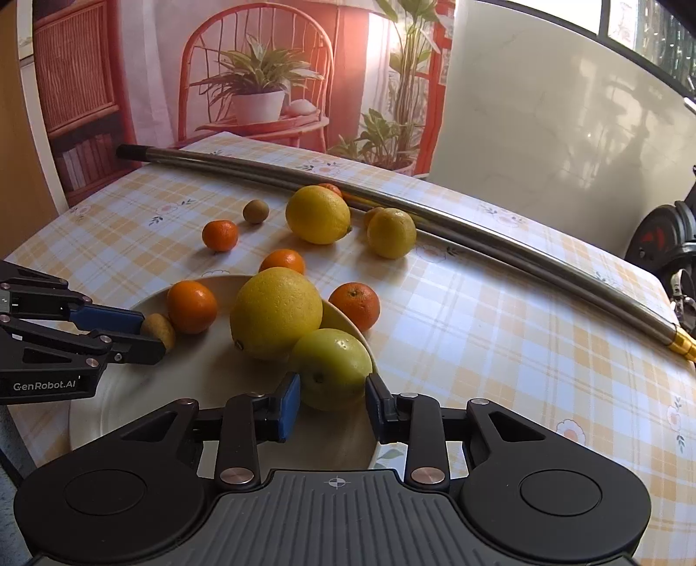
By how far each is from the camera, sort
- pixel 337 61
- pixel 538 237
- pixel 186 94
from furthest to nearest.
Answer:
1. pixel 337 61
2. pixel 186 94
3. pixel 538 237

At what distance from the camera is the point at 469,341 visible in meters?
0.238

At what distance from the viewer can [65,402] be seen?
177 mm

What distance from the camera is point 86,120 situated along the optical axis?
465mm

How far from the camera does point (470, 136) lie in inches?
43.83

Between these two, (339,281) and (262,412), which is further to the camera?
(339,281)

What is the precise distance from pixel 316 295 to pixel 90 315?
0.499 feet

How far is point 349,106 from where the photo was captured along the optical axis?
83.2 centimetres

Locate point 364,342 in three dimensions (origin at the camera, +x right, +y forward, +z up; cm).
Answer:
(2.0, 20.2, -2.4)

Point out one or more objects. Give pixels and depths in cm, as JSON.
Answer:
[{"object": "green apple", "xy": [333, 370], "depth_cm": 15.0}]

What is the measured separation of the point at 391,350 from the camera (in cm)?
23.0

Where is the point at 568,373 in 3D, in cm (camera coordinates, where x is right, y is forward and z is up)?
(19.7, 21.4, -5.7)

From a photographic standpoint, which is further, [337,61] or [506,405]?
[337,61]

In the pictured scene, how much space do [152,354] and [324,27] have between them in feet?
2.853

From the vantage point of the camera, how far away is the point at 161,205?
1.209ft

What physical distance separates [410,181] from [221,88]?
0.528 metres

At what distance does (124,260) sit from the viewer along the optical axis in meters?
0.289

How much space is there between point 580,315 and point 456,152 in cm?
115.5
